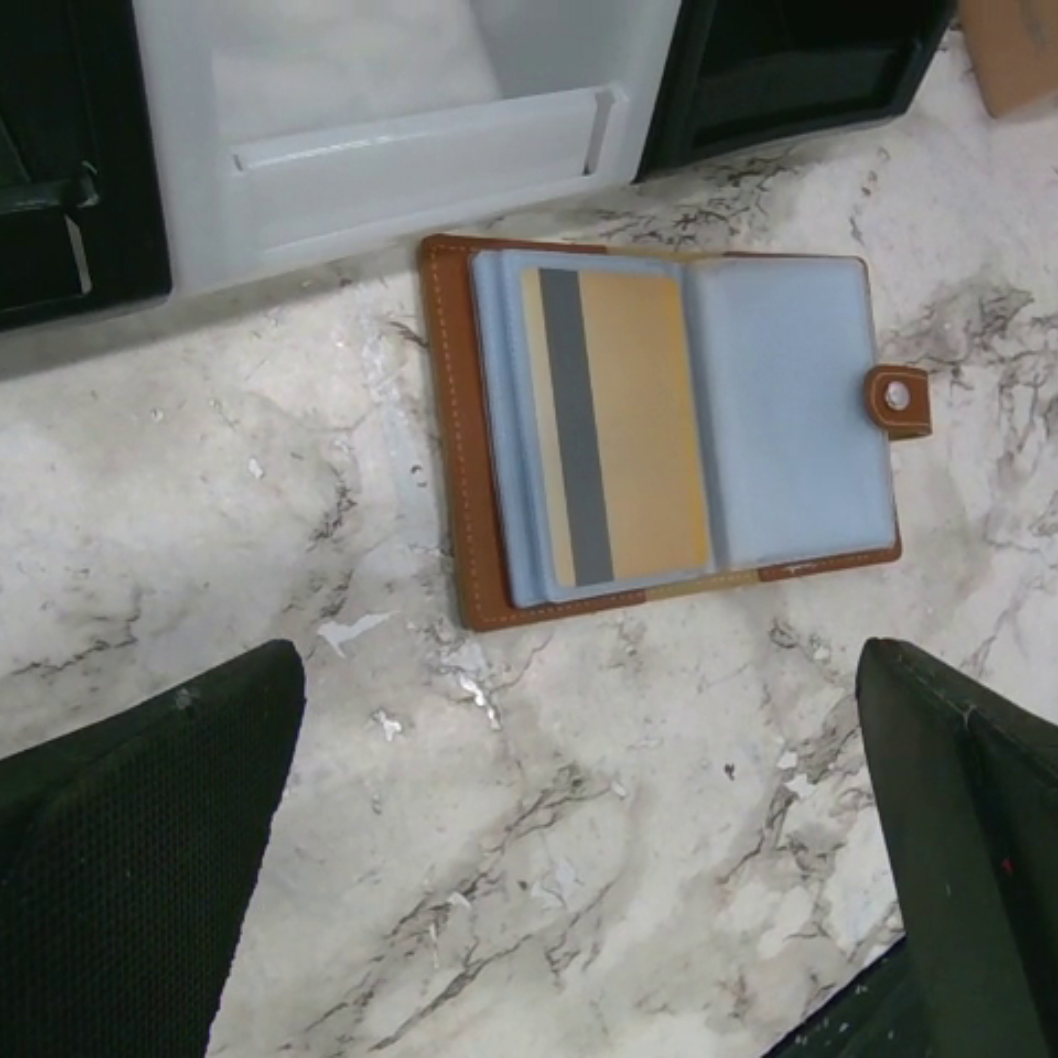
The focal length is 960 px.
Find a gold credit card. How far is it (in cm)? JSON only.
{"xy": [607, 329], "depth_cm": 26.6}
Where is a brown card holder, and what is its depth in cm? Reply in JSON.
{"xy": [893, 384], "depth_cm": 30.5}
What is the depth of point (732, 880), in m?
0.302
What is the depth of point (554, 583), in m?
0.253
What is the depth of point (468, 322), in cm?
24.9
